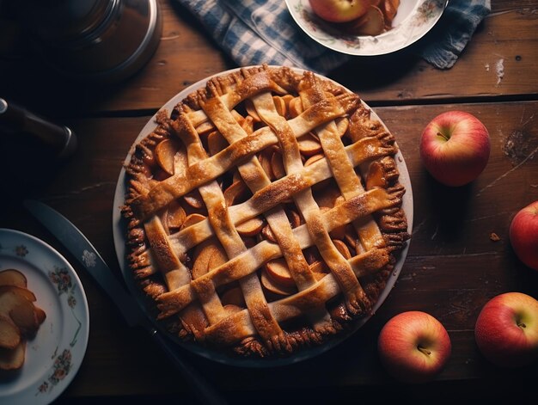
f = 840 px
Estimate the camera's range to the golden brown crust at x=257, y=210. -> The golden brown crust at x=257, y=210 sits about 74.8 cm away.
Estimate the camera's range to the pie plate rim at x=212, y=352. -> The pie plate rim at x=212, y=352 sits about 76.1 cm away.
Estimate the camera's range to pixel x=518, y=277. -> Pixel x=518, y=277 sits about 82.8 cm away.
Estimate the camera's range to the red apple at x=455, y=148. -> The red apple at x=455, y=148 sits about 78.1 cm away.
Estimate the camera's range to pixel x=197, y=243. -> Pixel x=197, y=243 sits about 75.2 cm away.
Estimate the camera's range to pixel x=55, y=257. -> Pixel x=55, y=257 sits about 81.7 cm away.
